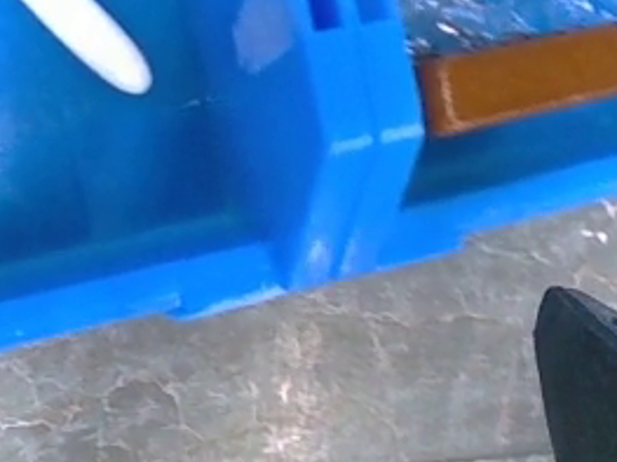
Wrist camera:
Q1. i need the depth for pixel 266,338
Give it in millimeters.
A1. 324 millimeters.

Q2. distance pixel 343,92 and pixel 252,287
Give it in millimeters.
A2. 73 millimeters.

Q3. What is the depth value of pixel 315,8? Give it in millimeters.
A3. 216 millimeters.

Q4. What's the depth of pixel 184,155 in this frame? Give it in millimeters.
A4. 309 millimeters.

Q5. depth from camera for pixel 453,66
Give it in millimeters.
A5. 250 millimeters.

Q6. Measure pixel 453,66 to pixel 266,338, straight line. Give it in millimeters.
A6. 116 millimeters.

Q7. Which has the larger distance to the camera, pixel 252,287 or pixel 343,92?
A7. Pixel 252,287.

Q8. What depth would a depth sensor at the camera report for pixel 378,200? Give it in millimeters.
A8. 237 millimeters.

